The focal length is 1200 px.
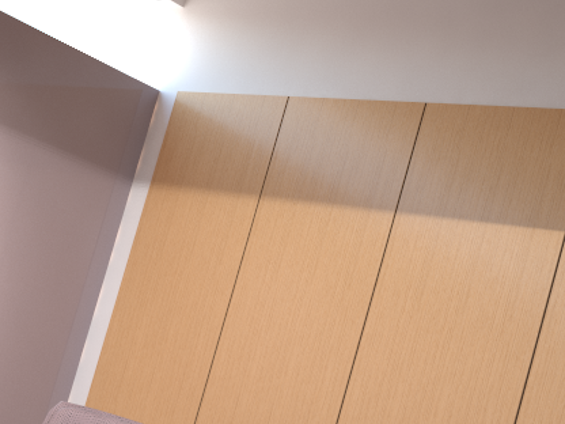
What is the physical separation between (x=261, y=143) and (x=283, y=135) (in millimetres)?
184

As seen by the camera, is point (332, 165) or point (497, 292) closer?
point (497, 292)

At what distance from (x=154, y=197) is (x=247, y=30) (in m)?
1.33

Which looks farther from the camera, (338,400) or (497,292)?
(338,400)

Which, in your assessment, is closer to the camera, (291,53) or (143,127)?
(291,53)

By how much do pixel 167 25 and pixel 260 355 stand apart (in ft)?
9.26

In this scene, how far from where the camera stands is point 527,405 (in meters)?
6.21

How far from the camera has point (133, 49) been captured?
354 inches

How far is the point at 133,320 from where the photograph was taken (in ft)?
27.1

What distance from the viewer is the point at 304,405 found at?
7.10 meters

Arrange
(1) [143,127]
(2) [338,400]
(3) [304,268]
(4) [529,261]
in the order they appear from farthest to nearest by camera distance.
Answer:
(1) [143,127] > (3) [304,268] > (2) [338,400] > (4) [529,261]

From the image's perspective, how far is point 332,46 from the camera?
7819 millimetres

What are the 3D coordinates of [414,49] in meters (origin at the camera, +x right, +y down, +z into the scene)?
(0.78, -0.97, 7.38)

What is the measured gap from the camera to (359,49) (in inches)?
302

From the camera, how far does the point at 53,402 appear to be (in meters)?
8.36

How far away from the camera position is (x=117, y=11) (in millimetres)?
8844

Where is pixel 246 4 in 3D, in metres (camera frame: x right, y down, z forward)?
(-0.26, -1.44, 8.46)

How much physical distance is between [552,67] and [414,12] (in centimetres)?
107

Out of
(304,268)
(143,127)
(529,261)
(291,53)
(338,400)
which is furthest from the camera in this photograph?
(143,127)

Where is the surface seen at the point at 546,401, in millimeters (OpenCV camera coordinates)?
(1313, 950, 6153)

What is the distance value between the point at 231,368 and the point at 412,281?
1.37m

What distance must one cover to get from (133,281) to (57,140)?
1.12 metres

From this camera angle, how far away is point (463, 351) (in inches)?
257
